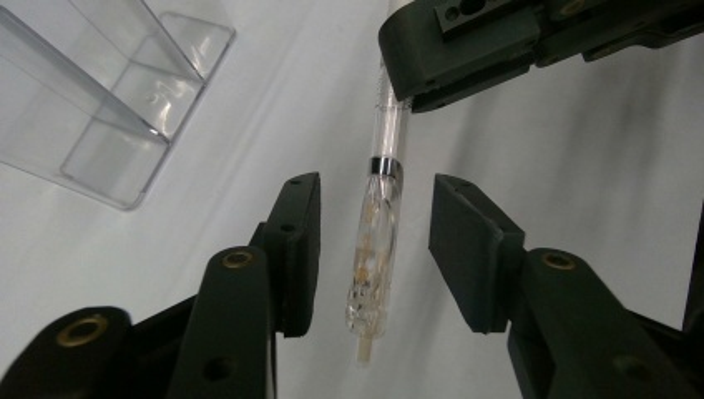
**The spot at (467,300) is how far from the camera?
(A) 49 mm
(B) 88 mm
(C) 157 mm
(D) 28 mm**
B

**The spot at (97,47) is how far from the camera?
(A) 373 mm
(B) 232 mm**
B

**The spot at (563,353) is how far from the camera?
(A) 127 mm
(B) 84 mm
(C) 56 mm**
C

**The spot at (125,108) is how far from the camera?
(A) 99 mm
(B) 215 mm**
B

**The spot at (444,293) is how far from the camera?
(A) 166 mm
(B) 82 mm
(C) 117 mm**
A

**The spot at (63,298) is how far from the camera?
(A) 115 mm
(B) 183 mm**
B

